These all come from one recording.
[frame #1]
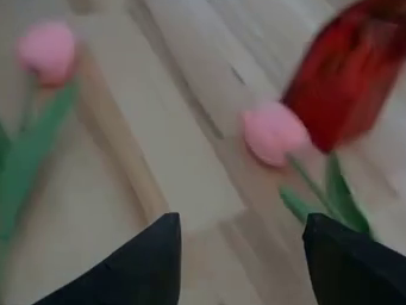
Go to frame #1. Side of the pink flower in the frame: right.
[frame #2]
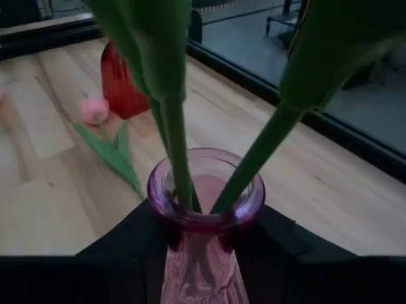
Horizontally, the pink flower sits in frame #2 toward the left.
